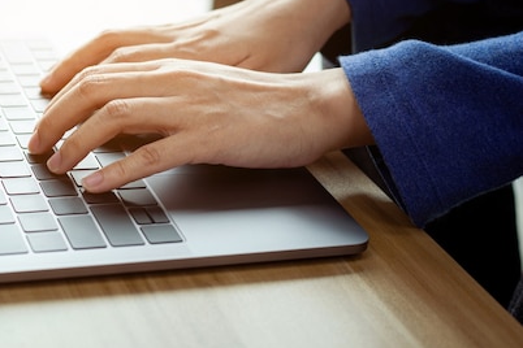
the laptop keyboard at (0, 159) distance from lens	0.832 m
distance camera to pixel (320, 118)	0.828 m
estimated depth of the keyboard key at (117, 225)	0.768 m
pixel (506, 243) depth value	1.074 m
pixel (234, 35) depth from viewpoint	0.943 m
